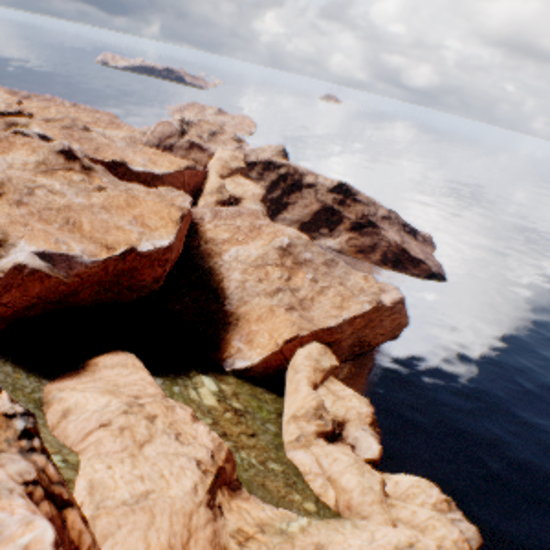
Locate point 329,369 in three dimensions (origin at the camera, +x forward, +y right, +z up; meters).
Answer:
(51.61, 4.31, -8.28)

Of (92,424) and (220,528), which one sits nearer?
(220,528)

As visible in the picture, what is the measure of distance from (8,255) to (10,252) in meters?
0.36

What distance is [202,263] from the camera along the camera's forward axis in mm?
66334

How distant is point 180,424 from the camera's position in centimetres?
3243

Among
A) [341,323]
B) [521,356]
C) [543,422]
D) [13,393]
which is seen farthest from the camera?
[521,356]

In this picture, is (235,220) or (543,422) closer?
(543,422)

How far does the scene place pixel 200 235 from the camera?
233ft

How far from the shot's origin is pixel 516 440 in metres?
59.0

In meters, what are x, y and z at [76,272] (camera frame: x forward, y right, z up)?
(40.71, -14.46, 0.17)

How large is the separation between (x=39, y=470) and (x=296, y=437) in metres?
24.9

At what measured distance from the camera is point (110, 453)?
29009 mm

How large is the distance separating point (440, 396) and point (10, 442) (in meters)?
49.1

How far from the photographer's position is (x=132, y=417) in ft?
103

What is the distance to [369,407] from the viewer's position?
49.1 meters

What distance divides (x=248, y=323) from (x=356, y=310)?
35.5 ft

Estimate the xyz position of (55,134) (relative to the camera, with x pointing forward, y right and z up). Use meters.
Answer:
(72.06, -27.91, 17.69)

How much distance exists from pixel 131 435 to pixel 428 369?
4437 centimetres

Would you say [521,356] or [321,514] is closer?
[321,514]

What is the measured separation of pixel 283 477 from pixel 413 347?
118 feet

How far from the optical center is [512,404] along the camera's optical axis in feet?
216

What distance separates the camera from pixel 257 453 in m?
40.5

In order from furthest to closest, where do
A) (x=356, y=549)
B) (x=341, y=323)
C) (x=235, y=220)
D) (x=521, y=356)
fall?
(x=521, y=356)
(x=235, y=220)
(x=341, y=323)
(x=356, y=549)
